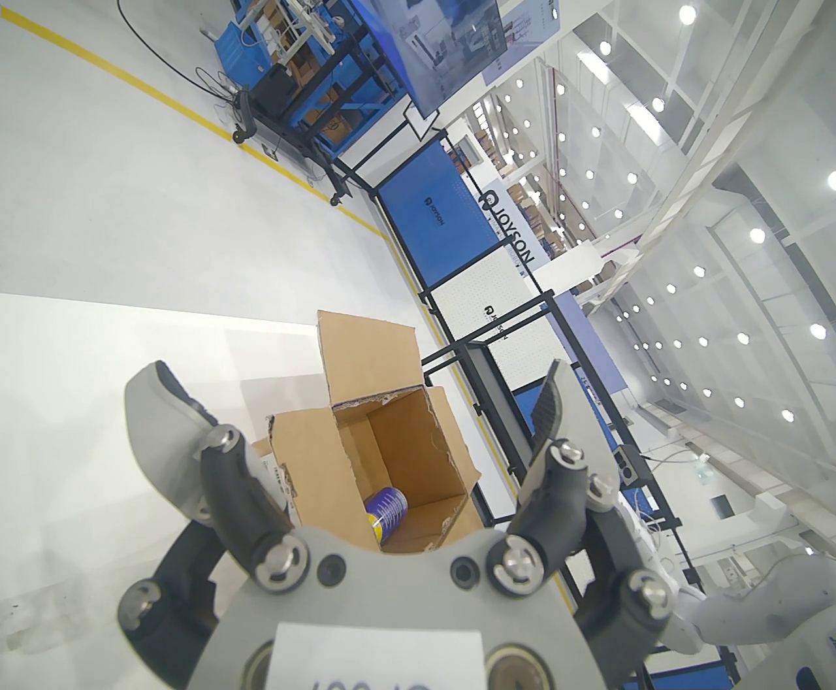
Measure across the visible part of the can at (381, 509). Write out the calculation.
Actual size: about 6.3 cm
Opposite edges: (370, 497), (397, 525)
Size in pixels = sqrt((397 - 370)^2 + (525 - 497)^2) = 39 px
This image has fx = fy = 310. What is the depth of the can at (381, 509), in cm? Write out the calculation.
Depth = focal length * actual size / size in pixels = 310 * 6.3 / 39 = 50.1 cm
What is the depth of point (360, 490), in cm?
57.5
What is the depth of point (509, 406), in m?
1.32
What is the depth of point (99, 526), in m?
0.26
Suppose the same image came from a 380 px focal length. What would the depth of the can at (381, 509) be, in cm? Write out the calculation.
Depth = focal length * actual size / size in pixels = 380 * 6.3 / 39 = 61.4 cm
